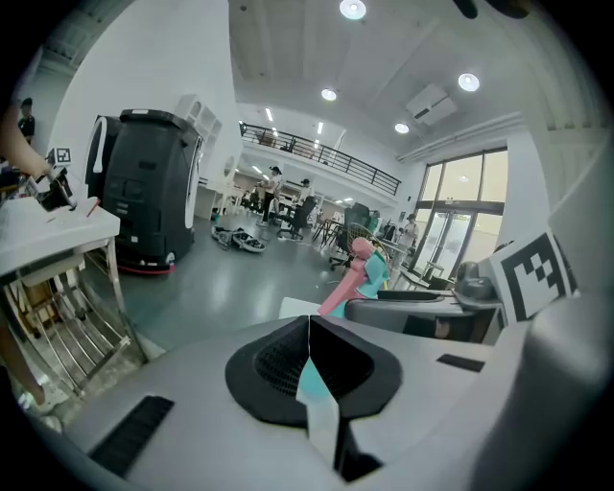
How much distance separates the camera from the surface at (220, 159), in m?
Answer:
Its depth is about 2.61 m.
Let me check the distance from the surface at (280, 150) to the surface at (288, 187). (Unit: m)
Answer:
Roughly 1.53 m in a straight line.
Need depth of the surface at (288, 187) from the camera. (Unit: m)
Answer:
The surface at (288, 187) sits about 5.51 m away.
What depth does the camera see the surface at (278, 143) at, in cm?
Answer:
It's about 521 cm away.
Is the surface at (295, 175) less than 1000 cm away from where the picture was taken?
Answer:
Yep.
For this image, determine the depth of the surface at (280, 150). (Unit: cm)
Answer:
Looks like 503 cm.
